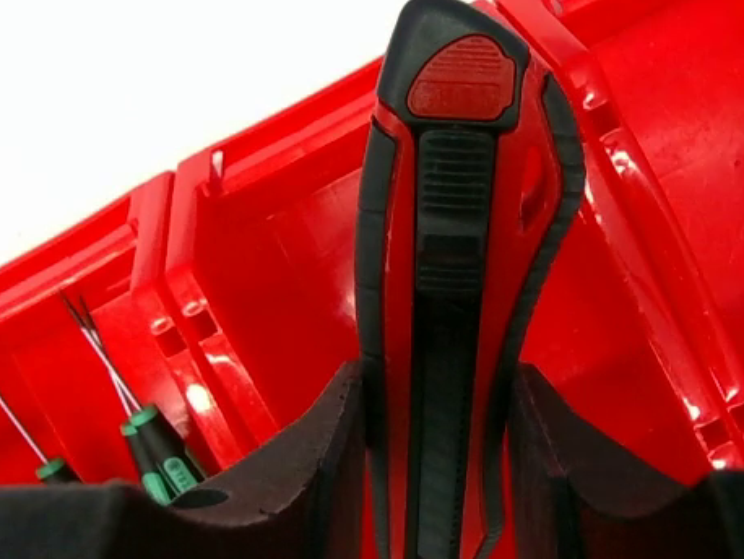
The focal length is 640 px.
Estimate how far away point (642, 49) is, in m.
0.235
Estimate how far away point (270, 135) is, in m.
0.210
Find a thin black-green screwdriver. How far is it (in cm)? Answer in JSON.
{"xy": [52, 472], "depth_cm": 23.3}
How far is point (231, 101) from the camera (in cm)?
24.5
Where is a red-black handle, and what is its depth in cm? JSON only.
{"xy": [475, 169], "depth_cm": 10.5}
